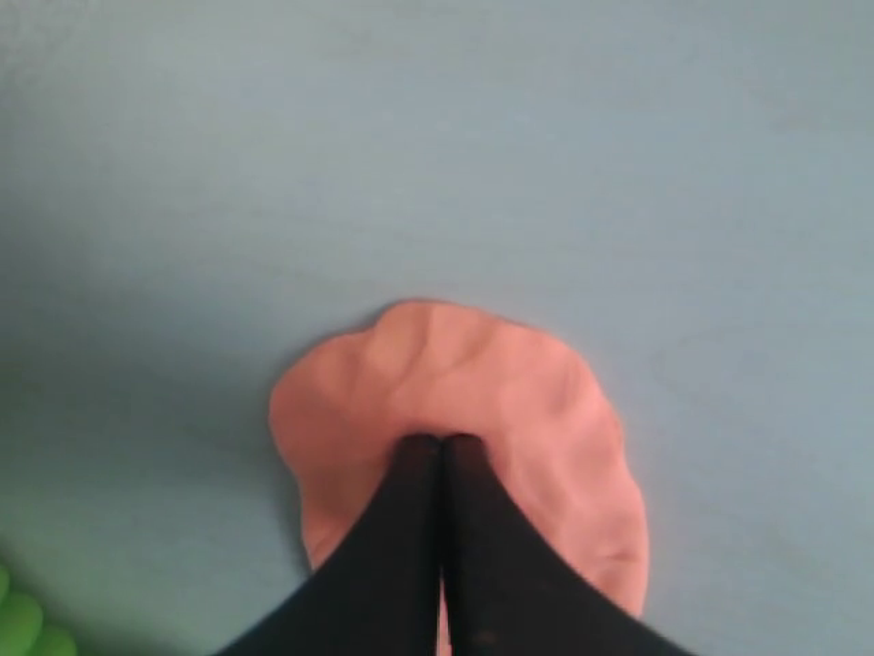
Q1. What left-right and up-down translation of the end effector aligns it with the clay at pixel column 439, row 368, leaving depth alone?
(A) left: 1 millimetre; down: 24 millimetres (B) left: 1 millimetre; up: 24 millimetres
A1. B

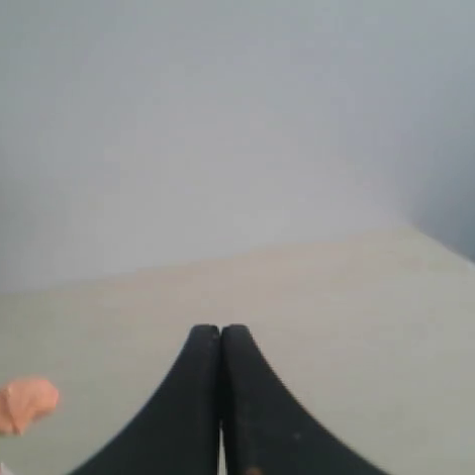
Q2. What left-right and up-down translation of the end effector aligns it with the clay at pixel column 27, row 398, leaving depth alone?
(A) right: 175 millimetres; down: 246 millimetres (B) left: 175 millimetres; down: 246 millimetres (C) right: 175 millimetres; up: 246 millimetres (D) left: 175 millimetres; up: 246 millimetres
A2. B

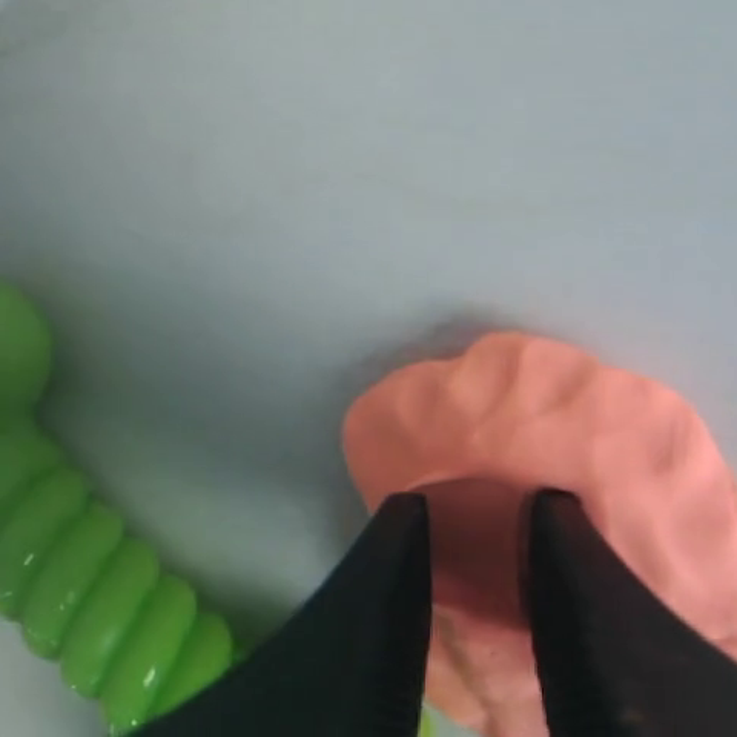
Q3. What left-right and up-down translation of the end effector aligns it with the clay at pixel column 512, row 418, leaving depth alone?
(A) right: 4 millimetres; down: 22 millimetres (B) right: 4 millimetres; up: 22 millimetres
A3. B

